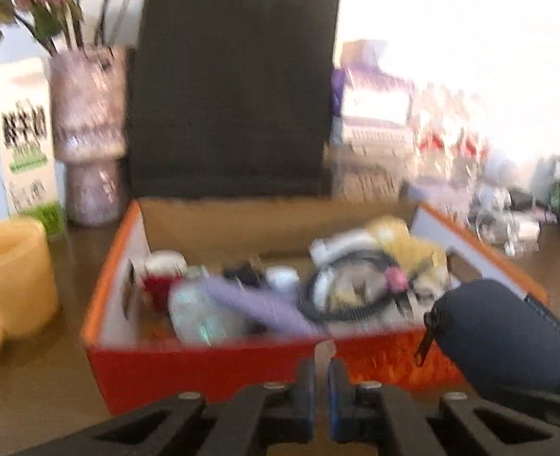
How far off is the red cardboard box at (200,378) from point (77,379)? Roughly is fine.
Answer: about 0.12 metres
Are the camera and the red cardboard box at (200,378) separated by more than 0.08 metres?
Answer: yep
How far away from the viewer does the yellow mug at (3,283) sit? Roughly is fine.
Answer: about 0.26 metres
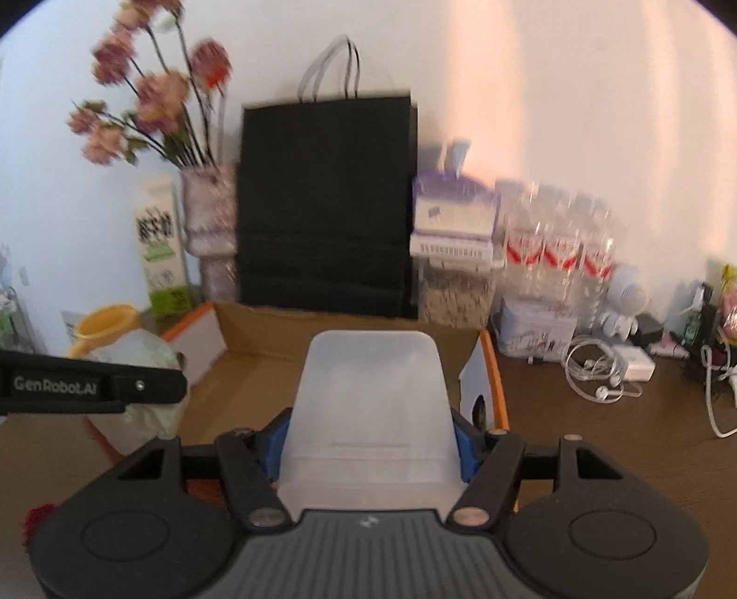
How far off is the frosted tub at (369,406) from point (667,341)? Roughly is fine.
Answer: about 0.64 metres
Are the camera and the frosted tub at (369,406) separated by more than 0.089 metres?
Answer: yep
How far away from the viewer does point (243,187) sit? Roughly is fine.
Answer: about 0.48 metres
